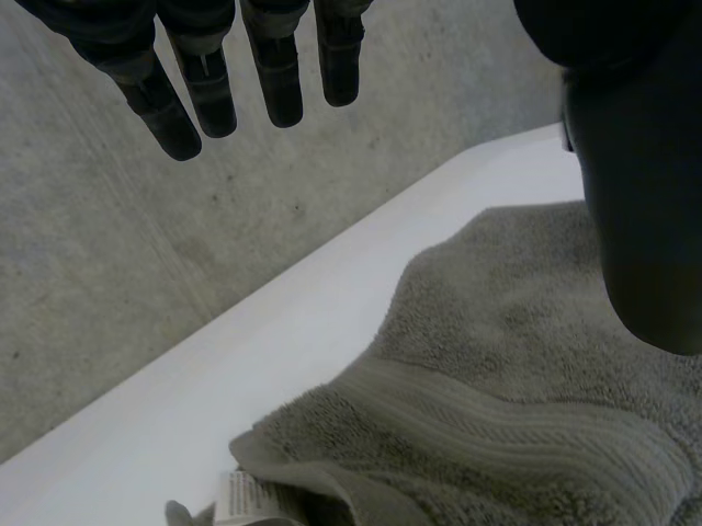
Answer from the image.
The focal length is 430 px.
(1) does point x=472, y=152 sit closer to the lens than point x=237, y=174 does
Solution: no
(2) Can you estimate how far point x=484, y=115 is from point x=472, y=152 in inches? Roughly is fine. Number only.
Solution: 6
(3) Tell me how far into the scene point x=69, y=454 sits, measured from the camera. Measure in inches. Roughly is fine. Number only.
Solution: 17
(4) In this picture, how far from the camera is point x=423, y=35 in inches? Roughly is fine. Number only.
Solution: 34
